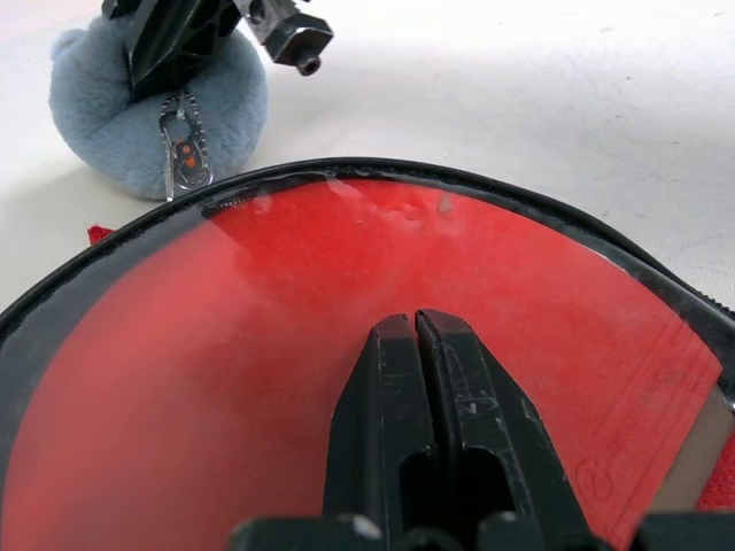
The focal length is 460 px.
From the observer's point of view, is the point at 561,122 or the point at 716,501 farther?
the point at 561,122

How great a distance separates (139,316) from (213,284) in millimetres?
21

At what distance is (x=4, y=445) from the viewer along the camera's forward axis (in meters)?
0.100

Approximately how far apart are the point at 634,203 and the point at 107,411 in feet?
0.667

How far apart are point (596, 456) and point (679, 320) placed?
0.047 metres

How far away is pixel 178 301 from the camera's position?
125 millimetres

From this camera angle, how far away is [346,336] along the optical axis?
0.377 ft

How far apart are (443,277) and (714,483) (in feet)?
0.248

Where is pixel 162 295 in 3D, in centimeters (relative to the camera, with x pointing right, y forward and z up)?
(-5.8, 12.7, -0.5)

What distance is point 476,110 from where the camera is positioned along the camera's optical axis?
24.4 centimetres

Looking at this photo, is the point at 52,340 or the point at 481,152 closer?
the point at 52,340

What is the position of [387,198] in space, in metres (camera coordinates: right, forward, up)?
(0.007, 0.149, 0.026)

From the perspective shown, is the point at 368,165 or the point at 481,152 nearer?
the point at 368,165

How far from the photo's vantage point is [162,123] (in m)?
0.165

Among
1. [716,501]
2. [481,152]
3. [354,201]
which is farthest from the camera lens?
[481,152]

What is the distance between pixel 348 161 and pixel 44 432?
0.117 m

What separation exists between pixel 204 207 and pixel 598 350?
0.122 meters

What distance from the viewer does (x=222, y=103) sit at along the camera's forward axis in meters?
0.171

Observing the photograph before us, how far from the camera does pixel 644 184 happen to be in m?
0.197

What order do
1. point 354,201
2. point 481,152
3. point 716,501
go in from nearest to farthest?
1. point 716,501
2. point 354,201
3. point 481,152

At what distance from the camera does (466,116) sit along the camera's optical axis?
9.48 inches

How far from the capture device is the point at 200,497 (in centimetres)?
9.2

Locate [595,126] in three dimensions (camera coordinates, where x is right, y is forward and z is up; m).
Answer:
(0.117, 0.229, 0.077)
